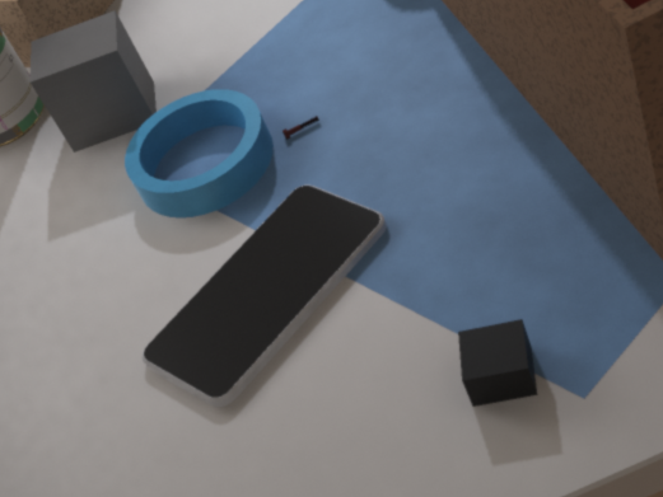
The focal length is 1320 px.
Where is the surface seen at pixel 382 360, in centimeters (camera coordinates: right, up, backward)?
(2.8, -6.2, -72.8)

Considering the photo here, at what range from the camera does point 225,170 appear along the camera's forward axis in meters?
0.841

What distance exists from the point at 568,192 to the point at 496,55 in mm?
127

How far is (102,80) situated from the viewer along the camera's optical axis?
2.982 feet

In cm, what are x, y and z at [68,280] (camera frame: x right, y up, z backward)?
(-17.1, -2.1, -85.6)

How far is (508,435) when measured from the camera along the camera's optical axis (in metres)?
0.669

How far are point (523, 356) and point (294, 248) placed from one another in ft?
0.601

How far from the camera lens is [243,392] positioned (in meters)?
0.744

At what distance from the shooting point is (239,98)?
888mm

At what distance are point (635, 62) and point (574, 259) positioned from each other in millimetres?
159

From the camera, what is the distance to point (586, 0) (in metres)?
0.620

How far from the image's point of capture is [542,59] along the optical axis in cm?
74.6

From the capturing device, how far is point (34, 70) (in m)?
0.909

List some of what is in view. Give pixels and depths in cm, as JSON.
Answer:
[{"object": "block", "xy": [496, 362], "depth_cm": 67.2}, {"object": "phone", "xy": [262, 294], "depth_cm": 77.9}]
